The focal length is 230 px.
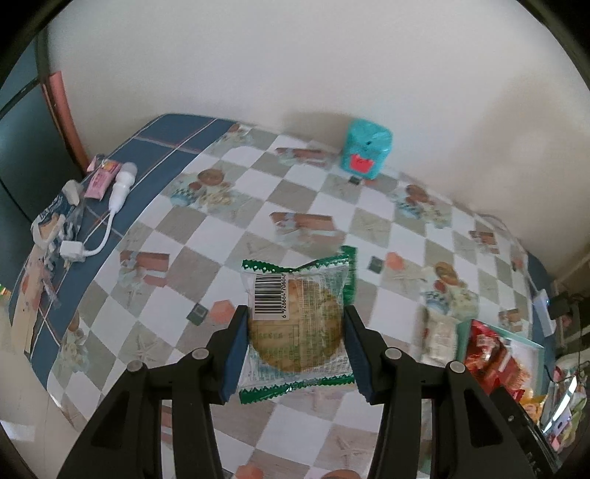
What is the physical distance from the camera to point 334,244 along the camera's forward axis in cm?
31.3

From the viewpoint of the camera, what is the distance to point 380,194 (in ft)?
1.245

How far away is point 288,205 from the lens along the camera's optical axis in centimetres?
34.3

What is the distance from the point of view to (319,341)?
0.110 metres

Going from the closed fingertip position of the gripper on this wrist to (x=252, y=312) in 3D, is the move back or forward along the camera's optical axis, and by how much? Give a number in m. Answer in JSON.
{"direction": "back", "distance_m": 0.018}

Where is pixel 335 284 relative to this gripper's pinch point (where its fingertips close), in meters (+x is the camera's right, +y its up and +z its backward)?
(0.022, 0.018, 0.011)

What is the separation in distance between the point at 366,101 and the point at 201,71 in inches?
15.50

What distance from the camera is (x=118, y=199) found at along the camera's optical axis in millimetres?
299

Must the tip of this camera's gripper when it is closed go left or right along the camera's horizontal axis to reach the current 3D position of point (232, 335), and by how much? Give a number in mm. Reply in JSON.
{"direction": "left", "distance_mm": 26}

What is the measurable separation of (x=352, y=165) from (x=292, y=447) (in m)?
0.435

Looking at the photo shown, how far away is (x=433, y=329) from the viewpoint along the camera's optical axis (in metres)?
0.243

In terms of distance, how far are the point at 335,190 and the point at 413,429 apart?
36.4 centimetres

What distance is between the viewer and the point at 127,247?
27.6cm

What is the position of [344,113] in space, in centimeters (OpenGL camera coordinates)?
(9.9, 27.4, -37.4)

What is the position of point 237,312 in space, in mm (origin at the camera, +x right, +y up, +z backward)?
(-28, -29, -107)

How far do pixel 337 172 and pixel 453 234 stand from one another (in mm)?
252

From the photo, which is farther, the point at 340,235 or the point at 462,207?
the point at 462,207

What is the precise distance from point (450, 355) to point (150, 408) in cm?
31.6

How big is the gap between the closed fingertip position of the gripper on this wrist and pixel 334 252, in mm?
189

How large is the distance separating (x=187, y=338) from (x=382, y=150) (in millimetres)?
391

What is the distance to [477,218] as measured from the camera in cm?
37.6

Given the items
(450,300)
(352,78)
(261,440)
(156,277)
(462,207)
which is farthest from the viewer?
(462,207)

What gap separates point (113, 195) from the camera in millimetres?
293

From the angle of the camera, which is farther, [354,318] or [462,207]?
[462,207]

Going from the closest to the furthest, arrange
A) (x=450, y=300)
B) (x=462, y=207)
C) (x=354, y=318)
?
(x=354, y=318) < (x=450, y=300) < (x=462, y=207)

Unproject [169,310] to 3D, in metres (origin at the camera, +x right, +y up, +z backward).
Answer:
(-0.153, -0.069, -0.243)
